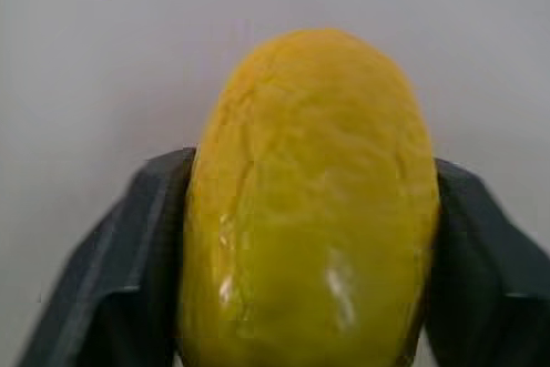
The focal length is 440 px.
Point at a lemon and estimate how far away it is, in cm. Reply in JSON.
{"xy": [312, 212], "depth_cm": 6.0}
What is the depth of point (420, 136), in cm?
7.5
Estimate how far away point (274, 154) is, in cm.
6.4
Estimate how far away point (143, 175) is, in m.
0.07
